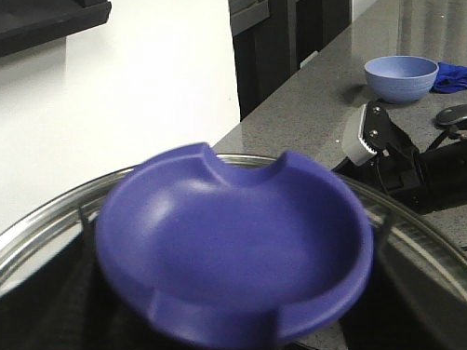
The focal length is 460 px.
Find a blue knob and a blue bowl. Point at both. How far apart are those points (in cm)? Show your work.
Blue knob: at (233, 248), depth ≈ 8.9 cm
Blue bowl: at (401, 79), depth ≈ 90.5 cm
Offset in the image plane ≈ 34.3 cm
Depth offset = 90.5 - 8.9 = 81.6 cm
Straight-line distance = sqrt(offset in the image plane^2 + depth offset^2) = sqrt(34.3^2 + 81.6^2) = 88.5 cm
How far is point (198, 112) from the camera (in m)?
0.823
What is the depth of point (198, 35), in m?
0.791
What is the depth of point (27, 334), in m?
0.061
